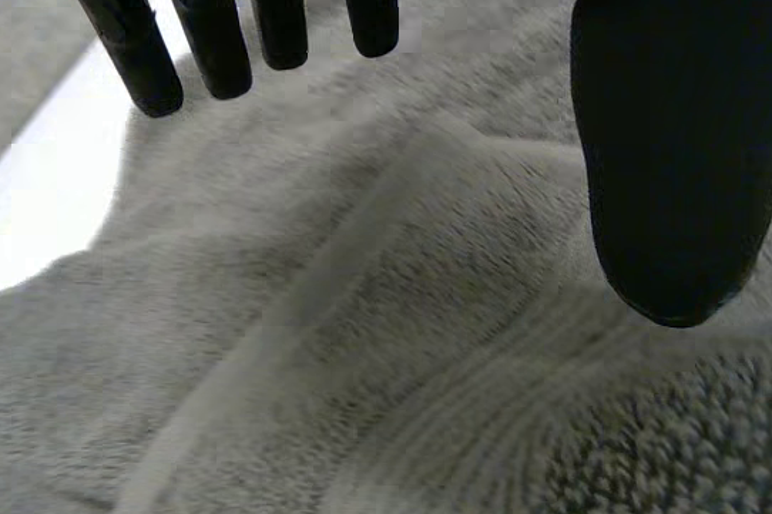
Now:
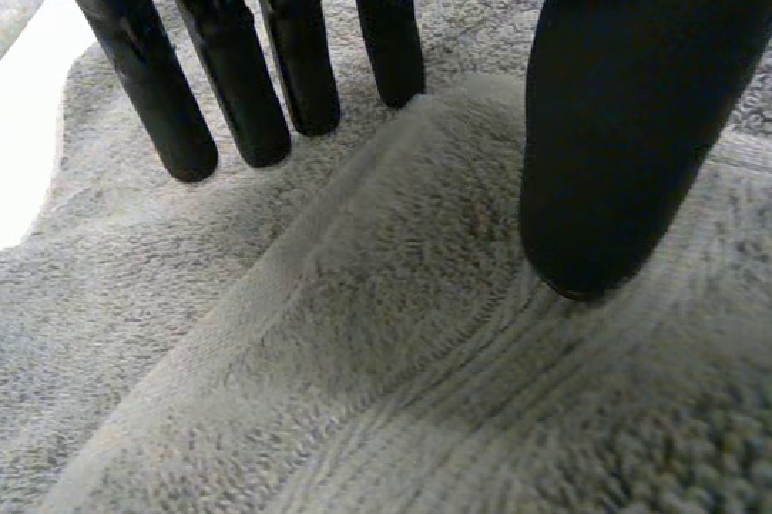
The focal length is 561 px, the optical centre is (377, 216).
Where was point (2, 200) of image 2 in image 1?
[62, 210]
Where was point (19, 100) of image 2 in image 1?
[79, 118]
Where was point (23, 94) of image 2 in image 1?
[83, 113]
